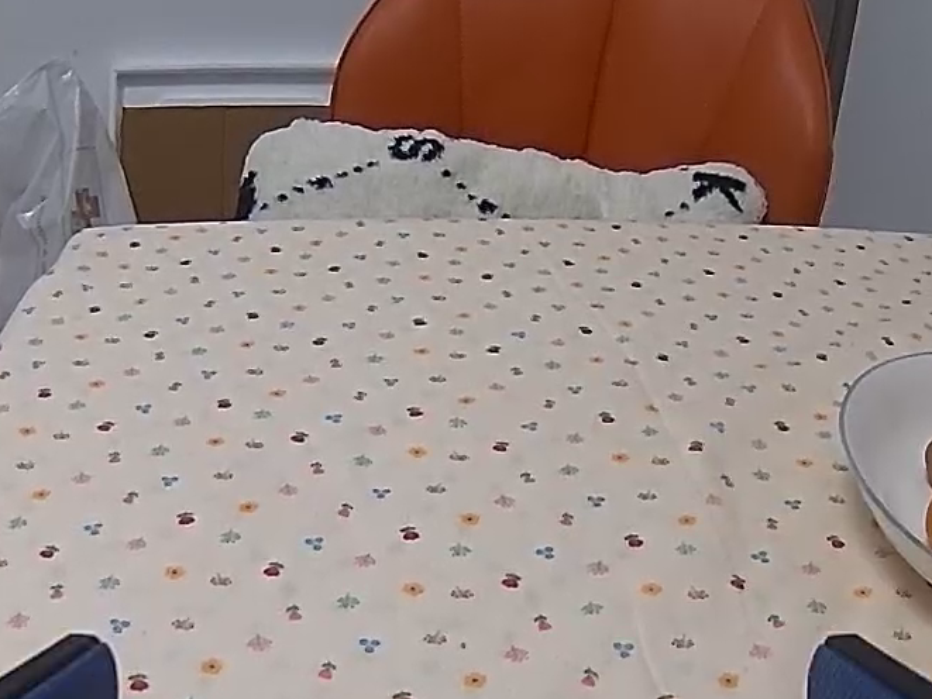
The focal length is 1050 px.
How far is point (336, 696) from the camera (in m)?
0.336
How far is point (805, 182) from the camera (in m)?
0.881
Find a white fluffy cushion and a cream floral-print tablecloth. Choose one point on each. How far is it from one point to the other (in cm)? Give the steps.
White fluffy cushion: at (494, 181), depth: about 92.5 cm
Cream floral-print tablecloth: at (423, 441), depth: about 46.5 cm
Gap in the image plane: about 21.6 cm
Depth gap = 92.5 - 46.5 = 46.0 cm
Distance = sqrt(gap in the image plane^2 + depth gap^2) = sqrt(21.6^2 + 46.0^2) = 50.8 cm
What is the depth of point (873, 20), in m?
1.792
